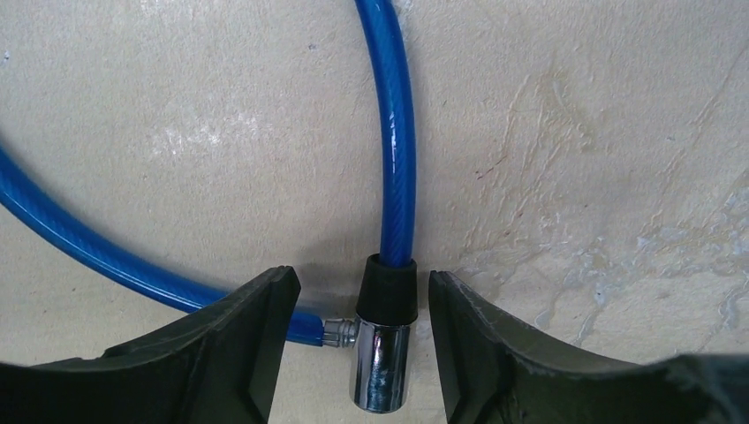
Input: To grab the black collar @ column 391, row 287, do I steer left or right?
Output: right
